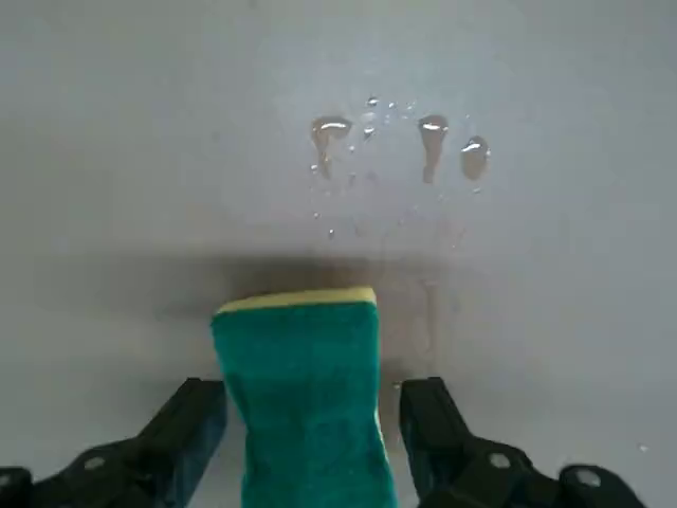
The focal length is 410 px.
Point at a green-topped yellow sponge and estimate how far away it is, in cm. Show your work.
Position in the image: (297, 351)
Edges: (239, 410), (377, 396)
Span in the image = sqrt((377 - 239)^2 + (410 - 396)^2) = 139 px
Real span: about 5.7 cm
Distance from the camera = focal length * real span / span in the image = 410 * 5.7 / 139 = 16.8 cm
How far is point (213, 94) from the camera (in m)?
0.177
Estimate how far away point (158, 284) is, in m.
0.191
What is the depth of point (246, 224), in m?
0.186
